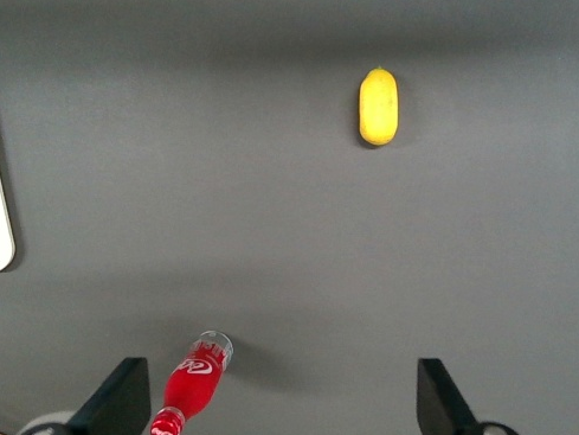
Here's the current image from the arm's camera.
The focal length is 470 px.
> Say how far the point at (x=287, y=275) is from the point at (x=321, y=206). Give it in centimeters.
9.8 cm
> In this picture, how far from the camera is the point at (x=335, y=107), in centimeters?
55.5 cm
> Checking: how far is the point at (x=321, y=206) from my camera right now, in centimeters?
57.7 cm
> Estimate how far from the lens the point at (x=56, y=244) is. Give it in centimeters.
61.0 cm
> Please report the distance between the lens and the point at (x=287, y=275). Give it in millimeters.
595 mm
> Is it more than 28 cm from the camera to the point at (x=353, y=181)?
Yes
